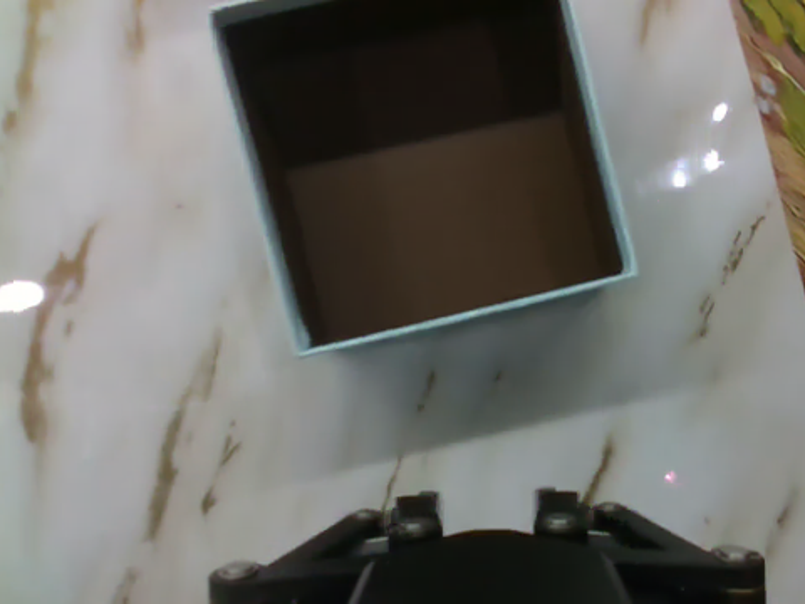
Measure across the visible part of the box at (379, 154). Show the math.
Actual size: about 14.7 cm
Opposite edges: (257, 184), (593, 102)
Size in the image = sqrt((593 - 257)^2 + (184 - 102)^2) = 346 px
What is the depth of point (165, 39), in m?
0.368
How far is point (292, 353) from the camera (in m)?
0.374
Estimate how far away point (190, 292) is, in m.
0.371
